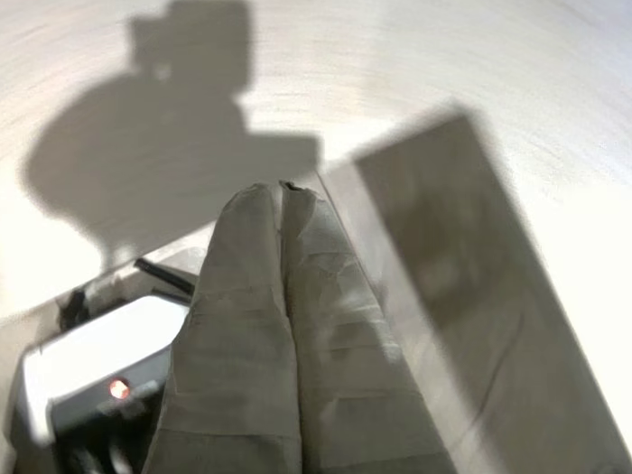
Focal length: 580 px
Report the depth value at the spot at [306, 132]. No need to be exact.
355 millimetres.
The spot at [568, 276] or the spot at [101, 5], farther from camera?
The spot at [568, 276].
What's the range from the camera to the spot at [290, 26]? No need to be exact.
351 millimetres.
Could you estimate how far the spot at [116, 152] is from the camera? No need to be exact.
337 millimetres.
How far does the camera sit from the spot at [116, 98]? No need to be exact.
336 millimetres.
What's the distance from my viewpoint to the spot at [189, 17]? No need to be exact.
341 millimetres.
